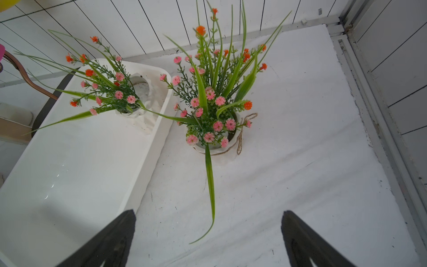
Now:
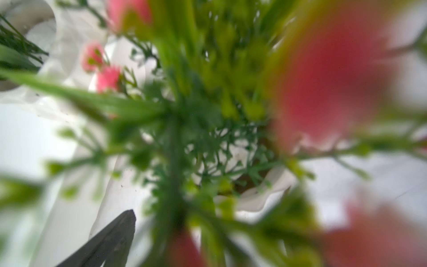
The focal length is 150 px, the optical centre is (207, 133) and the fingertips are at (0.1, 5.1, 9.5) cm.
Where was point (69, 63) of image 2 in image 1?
[151, 103]
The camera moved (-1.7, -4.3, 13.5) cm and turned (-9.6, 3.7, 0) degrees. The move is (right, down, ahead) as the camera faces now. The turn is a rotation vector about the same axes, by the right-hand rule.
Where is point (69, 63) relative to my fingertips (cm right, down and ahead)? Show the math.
Match in image 1: (151, 103)
Lens distortion: small
With the camera's turn undone = (151, 103) rotated by (9.6, -3.7, 0) degrees = (136, 74)
Parallax in x = 136 - 69 = 67 px
Pixels from centre = 136 - 207 = -71 px
Depth = (focal length × move right - pixels from centre × move ahead) / parallax = (150 × (-1.7) - (-71) × 13.5) / 67 = (-255 - (-958.5)) / 67 = 703.5 / 67 = 10.5 cm
Right of the camera ≈ -9.7 cm
Down from the camera ≈ -4.6 cm
Offset = (right, down, depth) - fingertips = (-9.7, -4.6, 10.5) - (0.1, 5.1, 9.5) = (-9.8, -9.7, 1.0) cm
Between the fingers? no
